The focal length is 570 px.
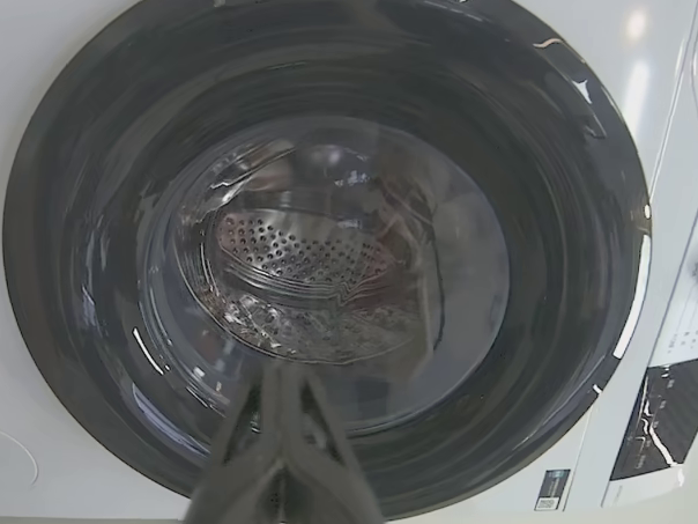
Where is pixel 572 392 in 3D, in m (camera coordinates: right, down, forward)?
(0.177, 0.105, 0.464)

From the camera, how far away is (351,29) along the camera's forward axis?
1.117 feet

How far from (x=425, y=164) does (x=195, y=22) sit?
0.18m

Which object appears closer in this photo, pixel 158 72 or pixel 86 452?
pixel 158 72

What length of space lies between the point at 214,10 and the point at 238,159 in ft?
0.36

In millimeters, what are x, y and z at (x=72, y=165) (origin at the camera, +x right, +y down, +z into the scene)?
(-187, -65, 365)

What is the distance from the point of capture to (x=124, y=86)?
34.4 centimetres

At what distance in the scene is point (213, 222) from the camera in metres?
0.45

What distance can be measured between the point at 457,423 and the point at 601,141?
256 millimetres

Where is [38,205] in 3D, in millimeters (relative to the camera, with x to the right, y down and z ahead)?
(-217, -40, 374)

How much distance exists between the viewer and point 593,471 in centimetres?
57.4

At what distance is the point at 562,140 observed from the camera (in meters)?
0.38

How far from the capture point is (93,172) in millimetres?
372

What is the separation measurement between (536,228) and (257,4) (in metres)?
0.24

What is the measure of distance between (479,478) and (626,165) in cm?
28.3

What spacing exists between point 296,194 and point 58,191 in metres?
0.18

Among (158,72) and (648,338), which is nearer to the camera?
(158,72)

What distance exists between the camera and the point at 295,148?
0.41 meters

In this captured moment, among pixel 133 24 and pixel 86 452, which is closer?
pixel 133 24

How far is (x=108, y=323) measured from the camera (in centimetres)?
42.9

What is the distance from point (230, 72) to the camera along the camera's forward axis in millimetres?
352
